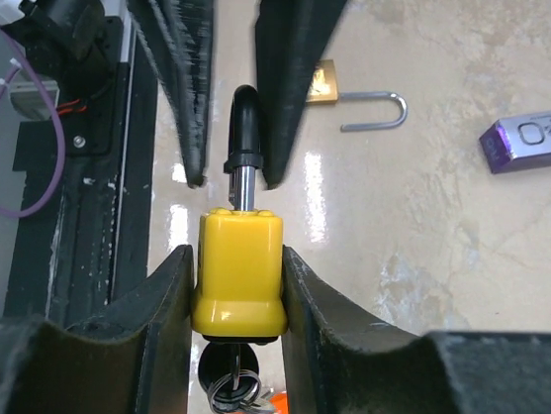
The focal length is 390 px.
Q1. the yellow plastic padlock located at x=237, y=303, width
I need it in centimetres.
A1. 2.4 centimetres

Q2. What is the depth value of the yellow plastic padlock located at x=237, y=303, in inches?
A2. 4.3 inches

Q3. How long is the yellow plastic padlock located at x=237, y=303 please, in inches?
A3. 1.4 inches

